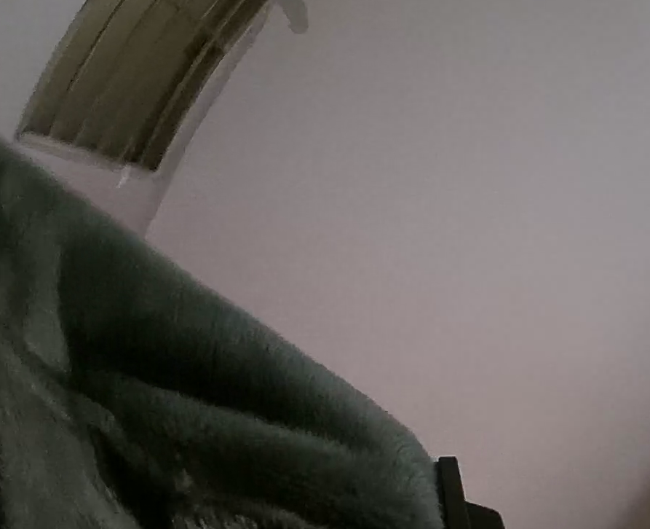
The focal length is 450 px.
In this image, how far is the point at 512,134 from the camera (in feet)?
3.75

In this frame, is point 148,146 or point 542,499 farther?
point 148,146

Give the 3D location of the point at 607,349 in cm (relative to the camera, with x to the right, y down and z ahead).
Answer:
(75.0, 20.4, 101.5)

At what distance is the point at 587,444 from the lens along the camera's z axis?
1.01 metres

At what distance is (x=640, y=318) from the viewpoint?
38.87 inches

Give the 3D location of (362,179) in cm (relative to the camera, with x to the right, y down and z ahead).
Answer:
(10.0, -24.5, 127.9)

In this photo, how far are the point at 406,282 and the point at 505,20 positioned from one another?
876 millimetres

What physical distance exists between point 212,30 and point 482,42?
0.90 m

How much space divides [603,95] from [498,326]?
2.480ft

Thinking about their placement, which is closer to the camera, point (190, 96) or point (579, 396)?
point (579, 396)

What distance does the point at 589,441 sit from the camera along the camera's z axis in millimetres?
1011

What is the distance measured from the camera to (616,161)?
103.6 cm

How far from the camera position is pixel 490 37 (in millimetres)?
1178

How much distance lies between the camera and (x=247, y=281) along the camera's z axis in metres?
1.38

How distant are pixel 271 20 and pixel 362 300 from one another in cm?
105.1

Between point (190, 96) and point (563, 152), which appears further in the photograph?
point (190, 96)

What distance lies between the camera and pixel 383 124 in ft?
4.17

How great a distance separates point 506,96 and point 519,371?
0.78m

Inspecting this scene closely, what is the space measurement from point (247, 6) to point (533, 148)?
112.9 centimetres

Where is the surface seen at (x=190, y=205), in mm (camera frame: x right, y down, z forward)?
(-459, -210, 1479)

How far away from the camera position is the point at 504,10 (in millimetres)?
1168
